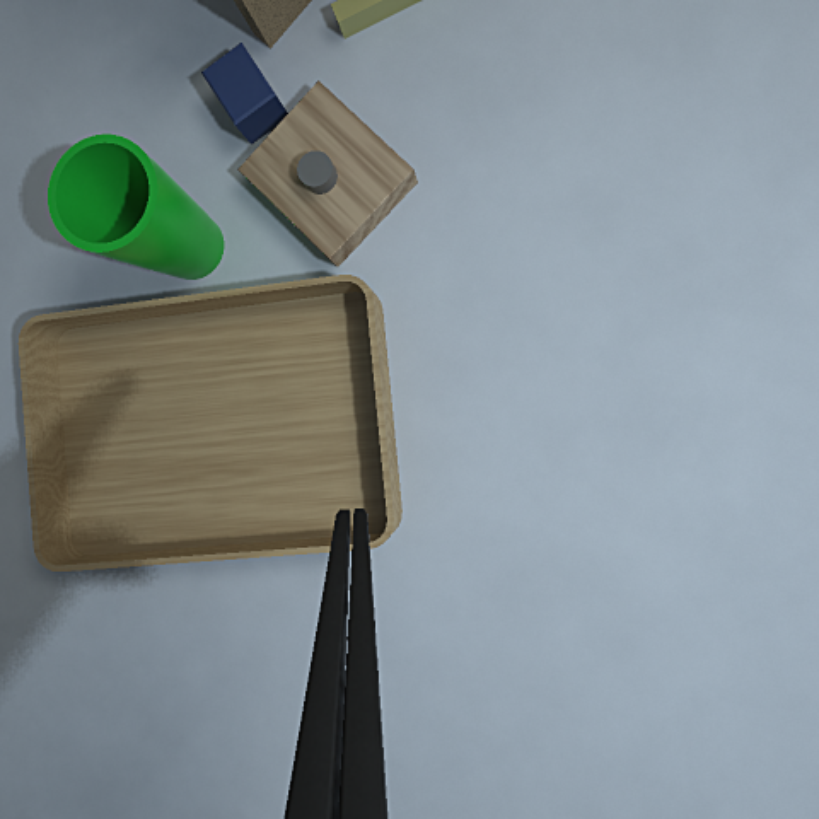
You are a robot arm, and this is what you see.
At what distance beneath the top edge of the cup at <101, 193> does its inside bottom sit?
0.079 meters.

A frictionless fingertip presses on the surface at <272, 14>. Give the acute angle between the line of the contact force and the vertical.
90°.

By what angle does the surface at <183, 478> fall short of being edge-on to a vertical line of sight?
90°.

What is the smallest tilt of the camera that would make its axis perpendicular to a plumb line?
82°.

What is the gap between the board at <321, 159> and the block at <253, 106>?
0.008 meters.

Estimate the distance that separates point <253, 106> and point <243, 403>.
0.156 meters.

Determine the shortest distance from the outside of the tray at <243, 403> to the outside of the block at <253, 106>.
0.088 meters.

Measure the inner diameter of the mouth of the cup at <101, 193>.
0.044 meters.

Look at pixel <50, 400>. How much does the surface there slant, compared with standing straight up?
0°.

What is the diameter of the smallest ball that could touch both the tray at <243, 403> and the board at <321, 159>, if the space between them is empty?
0.012 meters.

